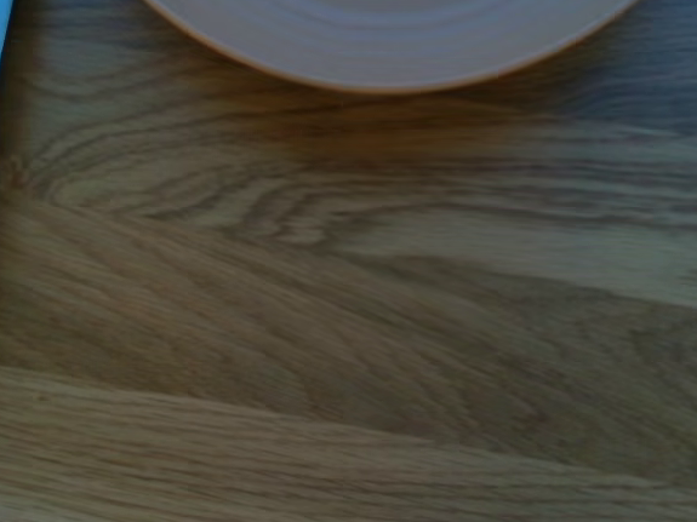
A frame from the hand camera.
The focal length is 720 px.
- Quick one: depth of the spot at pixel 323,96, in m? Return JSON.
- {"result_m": 0.223}
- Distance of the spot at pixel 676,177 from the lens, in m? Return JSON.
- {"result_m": 0.216}
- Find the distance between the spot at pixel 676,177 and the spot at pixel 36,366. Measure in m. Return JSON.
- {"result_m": 0.199}
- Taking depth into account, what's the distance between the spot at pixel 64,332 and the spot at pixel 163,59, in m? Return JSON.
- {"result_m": 0.088}
